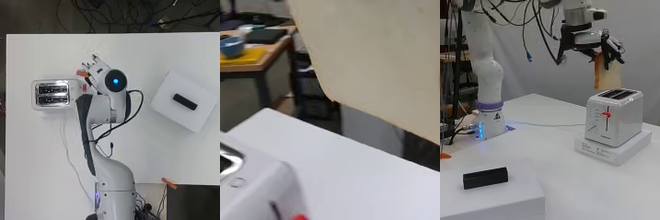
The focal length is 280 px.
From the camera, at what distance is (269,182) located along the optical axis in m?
0.251

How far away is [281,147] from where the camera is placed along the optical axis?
64.1cm

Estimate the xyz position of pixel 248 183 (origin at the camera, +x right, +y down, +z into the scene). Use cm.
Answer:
(-7.2, 6.6, 24.7)

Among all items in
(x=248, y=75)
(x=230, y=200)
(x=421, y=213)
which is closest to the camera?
(x=230, y=200)

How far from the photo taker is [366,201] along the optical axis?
49.1cm

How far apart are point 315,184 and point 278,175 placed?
288 mm

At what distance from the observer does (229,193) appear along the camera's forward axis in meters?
0.241

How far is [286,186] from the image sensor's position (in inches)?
10.30

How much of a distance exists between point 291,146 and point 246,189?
1.307ft

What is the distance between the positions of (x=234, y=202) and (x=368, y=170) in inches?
13.96

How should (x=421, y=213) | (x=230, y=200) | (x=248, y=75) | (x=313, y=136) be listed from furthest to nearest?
1. (x=248, y=75)
2. (x=313, y=136)
3. (x=421, y=213)
4. (x=230, y=200)

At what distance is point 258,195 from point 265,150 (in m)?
0.409

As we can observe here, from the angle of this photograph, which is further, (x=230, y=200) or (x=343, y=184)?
(x=343, y=184)

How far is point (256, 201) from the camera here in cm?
23.9

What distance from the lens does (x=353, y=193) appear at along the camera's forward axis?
0.509m

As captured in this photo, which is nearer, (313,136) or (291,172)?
(291,172)

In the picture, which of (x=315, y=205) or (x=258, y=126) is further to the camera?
(x=258, y=126)

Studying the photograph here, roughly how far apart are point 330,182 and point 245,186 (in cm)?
30.8

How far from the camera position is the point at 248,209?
0.765ft

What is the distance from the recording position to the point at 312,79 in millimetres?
2040

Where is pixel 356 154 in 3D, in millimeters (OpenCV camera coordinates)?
(55, 94, 590)

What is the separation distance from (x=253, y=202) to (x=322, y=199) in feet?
0.936

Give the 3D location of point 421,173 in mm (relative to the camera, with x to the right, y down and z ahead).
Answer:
(170, 119, 529)
